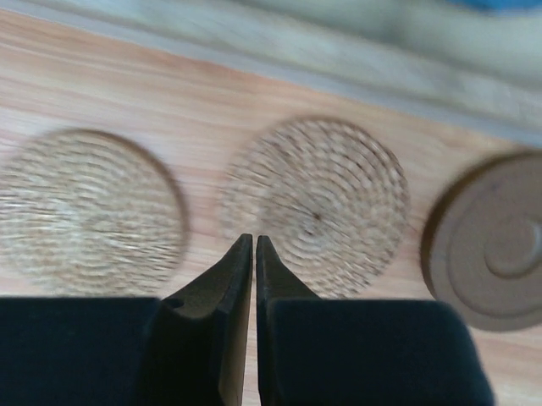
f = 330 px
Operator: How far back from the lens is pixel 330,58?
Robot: 11.7 centimetres.
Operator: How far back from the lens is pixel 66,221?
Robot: 17.2 centimetres.
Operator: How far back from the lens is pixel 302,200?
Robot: 17.9 centimetres.
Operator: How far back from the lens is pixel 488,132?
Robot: 18.1 centimetres.
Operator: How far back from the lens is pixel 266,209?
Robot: 17.9 centimetres.
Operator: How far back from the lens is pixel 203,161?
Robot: 17.4 centimetres.
